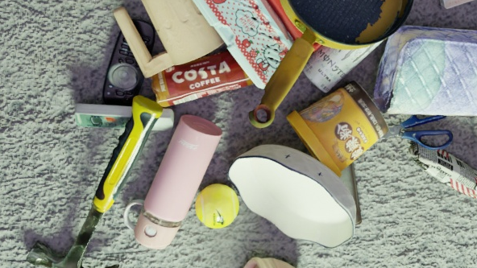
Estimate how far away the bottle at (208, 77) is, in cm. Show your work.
Edges: (155, 98), (243, 70)
True size parallel to the image plane ≈ 13.3 cm
Size in the image = √((243 - 155)² + (98 - 70)²) = 92 px
Focal length ≈ 740 px
Depth = focal length · true size / size in the image = 740 · 13.3 / 92 = 107.0 cm
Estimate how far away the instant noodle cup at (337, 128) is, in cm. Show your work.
Edges: (306, 147), (371, 99)
True size parallel to the image plane ≈ 12.0 cm
Size in the image = √((371 - 306)² + (147 - 99)²) = 81 px
Depth = focal length · true size / size in the image = 740 · 12.0 / 81 = 109.6 cm
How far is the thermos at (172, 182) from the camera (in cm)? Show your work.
Edges: (208, 120), (139, 244)
True size parallel to the image plane ≈ 21.0 cm
Size in the image = √((208 - 139)² + (244 - 120)²) = 142 px
Depth = focal length · true size / size in the image = 740 · 21.0 / 142 = 109.4 cm
